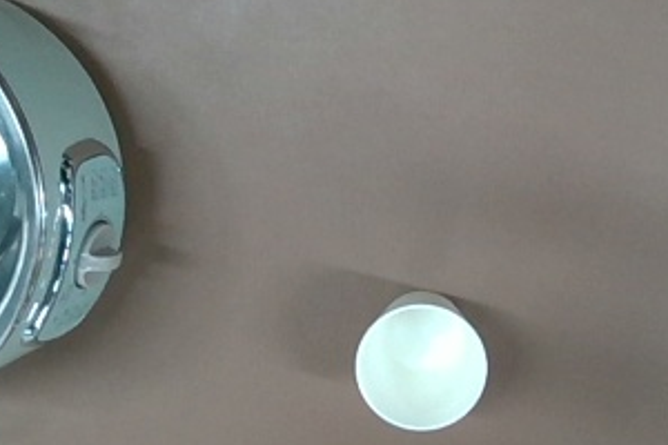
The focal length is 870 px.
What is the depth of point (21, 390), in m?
0.60
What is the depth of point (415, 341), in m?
0.51
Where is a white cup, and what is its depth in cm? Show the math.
Location: (421, 359)
Opposite edges: (376, 319), (468, 411)
Size in pixels = sqrt((468 - 376)**2 + (411 - 319)**2) = 130 px
Physical size ~ 7.6 cm
Depth = focal length * physical size / size in pixels = 870 * 7.6 / 130 = 50.9 cm
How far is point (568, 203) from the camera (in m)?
0.57
